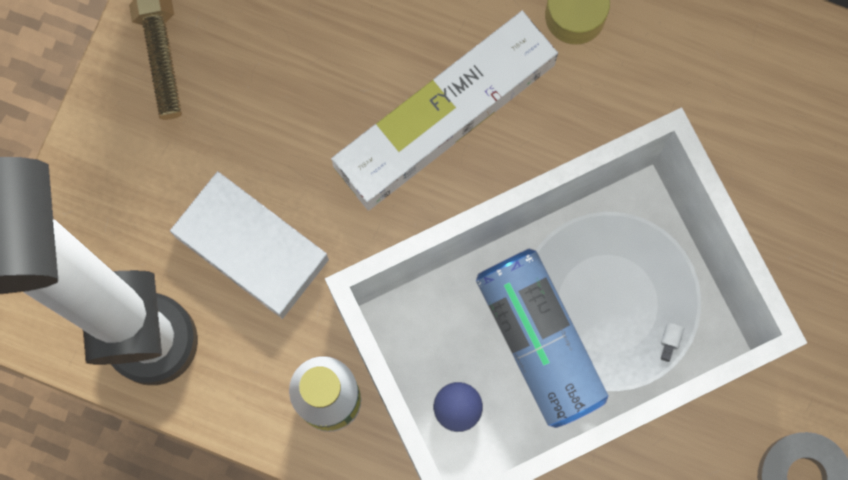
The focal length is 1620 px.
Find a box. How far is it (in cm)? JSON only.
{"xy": [445, 110], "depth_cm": 131.5}
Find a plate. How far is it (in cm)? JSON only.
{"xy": [623, 293], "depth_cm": 132.1}
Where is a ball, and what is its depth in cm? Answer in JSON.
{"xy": [458, 407], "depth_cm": 126.9}
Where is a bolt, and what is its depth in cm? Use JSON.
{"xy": [158, 52], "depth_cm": 134.1}
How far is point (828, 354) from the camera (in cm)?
131.9
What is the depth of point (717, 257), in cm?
128.1
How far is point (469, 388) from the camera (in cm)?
128.0
